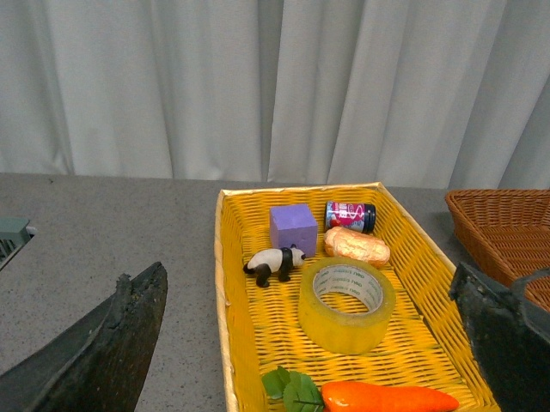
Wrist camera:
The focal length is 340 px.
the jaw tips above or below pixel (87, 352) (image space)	above
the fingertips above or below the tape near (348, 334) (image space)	above
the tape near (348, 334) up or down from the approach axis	down
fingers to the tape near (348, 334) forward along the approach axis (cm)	17.4
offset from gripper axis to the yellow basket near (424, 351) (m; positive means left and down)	[-0.164, 0.270]
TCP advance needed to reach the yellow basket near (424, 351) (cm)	18.0
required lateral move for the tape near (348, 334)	right
